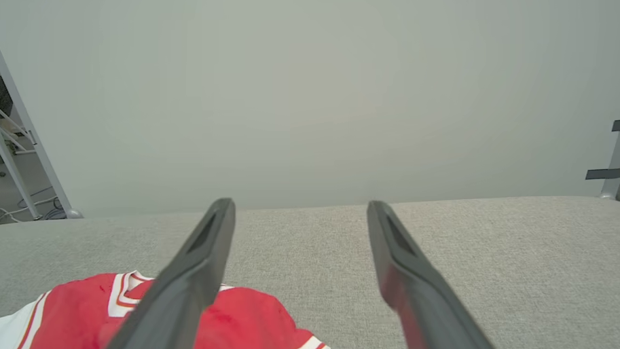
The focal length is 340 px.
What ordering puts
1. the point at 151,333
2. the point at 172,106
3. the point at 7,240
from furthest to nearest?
the point at 172,106
the point at 7,240
the point at 151,333

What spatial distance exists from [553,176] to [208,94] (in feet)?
2.202

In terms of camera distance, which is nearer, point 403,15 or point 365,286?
point 365,286

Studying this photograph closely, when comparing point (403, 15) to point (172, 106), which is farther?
point (172, 106)

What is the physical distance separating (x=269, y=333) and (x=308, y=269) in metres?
0.105

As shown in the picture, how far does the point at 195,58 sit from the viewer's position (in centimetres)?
60.9

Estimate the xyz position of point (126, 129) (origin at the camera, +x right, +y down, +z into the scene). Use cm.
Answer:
(-39.2, -9.6, 68.7)

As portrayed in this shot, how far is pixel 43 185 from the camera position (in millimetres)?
1654

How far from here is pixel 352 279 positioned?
313 mm

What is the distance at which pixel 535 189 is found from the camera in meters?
0.653

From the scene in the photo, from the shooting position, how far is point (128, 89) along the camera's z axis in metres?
0.648

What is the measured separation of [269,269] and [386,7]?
0.455m

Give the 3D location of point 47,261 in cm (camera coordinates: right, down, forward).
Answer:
(-32.6, 10.8, 38.7)

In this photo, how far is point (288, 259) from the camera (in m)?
0.349

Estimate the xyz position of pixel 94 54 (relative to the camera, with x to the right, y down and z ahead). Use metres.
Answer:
(-0.424, -0.236, 0.623)

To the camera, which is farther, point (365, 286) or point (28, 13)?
point (28, 13)

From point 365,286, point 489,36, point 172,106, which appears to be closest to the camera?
point 365,286

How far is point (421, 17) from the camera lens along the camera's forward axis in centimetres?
54.8

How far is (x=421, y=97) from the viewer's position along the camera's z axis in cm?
60.2

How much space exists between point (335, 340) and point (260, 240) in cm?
16.5

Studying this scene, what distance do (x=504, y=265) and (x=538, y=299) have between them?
0.144 ft

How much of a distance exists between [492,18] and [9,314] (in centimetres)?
74.6

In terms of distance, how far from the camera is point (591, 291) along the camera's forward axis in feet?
0.926
